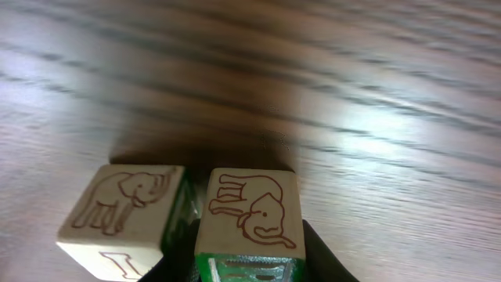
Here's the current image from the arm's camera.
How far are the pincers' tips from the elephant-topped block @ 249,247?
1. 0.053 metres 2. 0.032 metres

2

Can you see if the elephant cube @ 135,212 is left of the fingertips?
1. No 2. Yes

2

